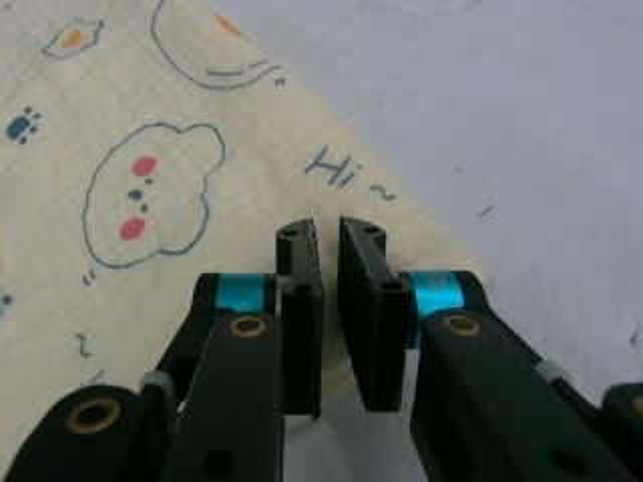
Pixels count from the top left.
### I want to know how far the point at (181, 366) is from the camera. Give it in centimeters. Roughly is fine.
Approx. 7 centimeters

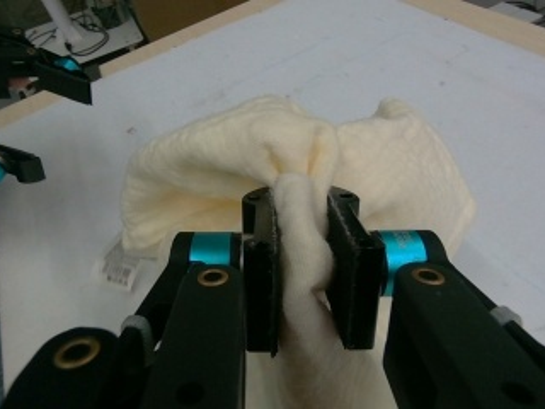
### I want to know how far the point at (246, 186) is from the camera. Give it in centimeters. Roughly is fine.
Approx. 14 centimeters

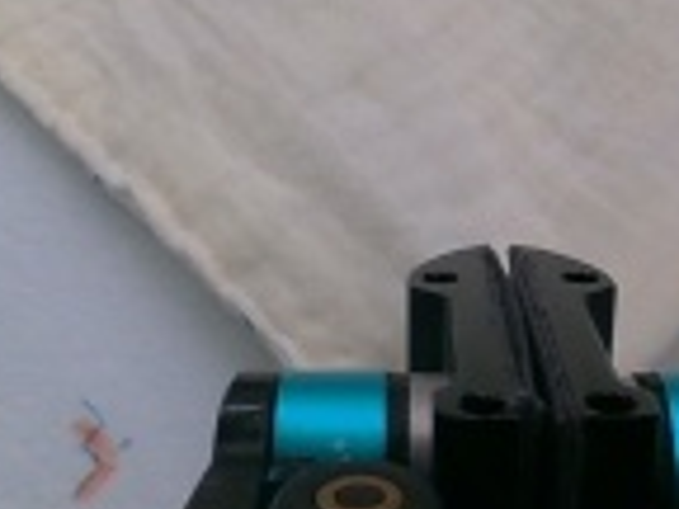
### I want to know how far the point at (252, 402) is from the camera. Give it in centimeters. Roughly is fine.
Approx. 9 centimeters

